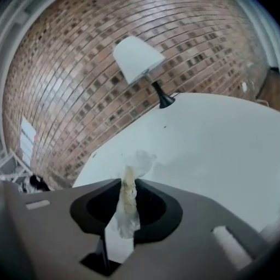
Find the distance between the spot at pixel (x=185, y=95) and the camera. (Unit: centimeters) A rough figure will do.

36 centimeters

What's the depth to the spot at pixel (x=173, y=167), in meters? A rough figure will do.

0.16 meters

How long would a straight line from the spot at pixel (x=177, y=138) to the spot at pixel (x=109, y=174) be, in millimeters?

243 millimeters

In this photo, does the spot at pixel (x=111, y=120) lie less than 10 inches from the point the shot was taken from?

nope

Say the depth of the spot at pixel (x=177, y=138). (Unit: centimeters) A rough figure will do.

21 centimeters

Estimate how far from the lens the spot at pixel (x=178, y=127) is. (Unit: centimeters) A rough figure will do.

24 centimeters

